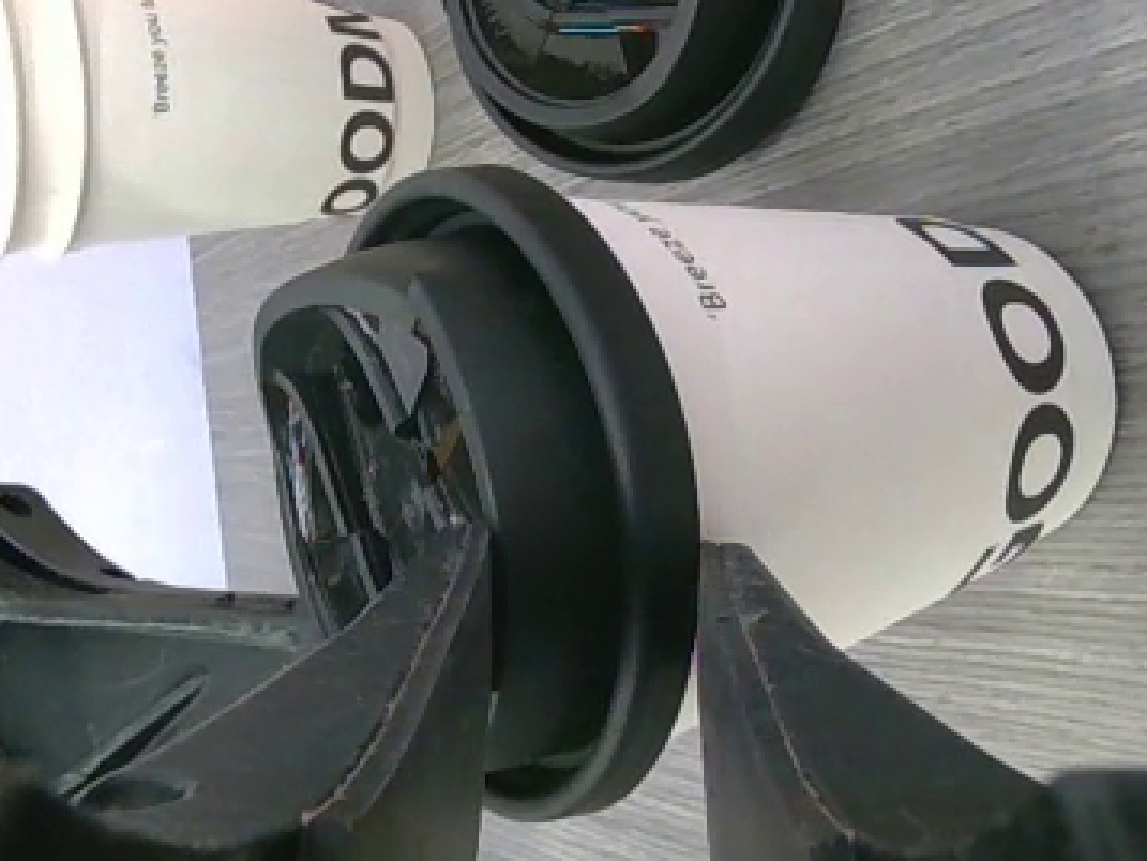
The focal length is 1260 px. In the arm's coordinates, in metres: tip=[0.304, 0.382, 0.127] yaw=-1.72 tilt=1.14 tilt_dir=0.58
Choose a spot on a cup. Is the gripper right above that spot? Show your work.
Cup: pixel (872, 422)
Going straight down, the gripper lands at: (913, 532)
Gap right in the image ≈ 0.003 m
Gap up in the image ≈ 0.018 m
Image right, in the arm's axes = (cos(yaw), sin(yaw)) = (cos(-1.72), sin(-1.72)) = (-0.149, -0.989)
Image up, in the arm's axes = (-sin(yaw), cos(yaw)) = (0.989, -0.149)
Move = gap right × image right + gap up × image up = 0.003 × (-0.149, -0.989) + 0.018 × (0.989, -0.149) = (0.017, -0.006) m
Goal = tip + move = (0.304, 0.382) + (0.017, -0.006) = (0.321, 0.376) m
Distance to move = √(0.017² + (-0.006)²) = 0.018 m
Lined up (within 0.02 m)? 0.018 < 0.02, so yes
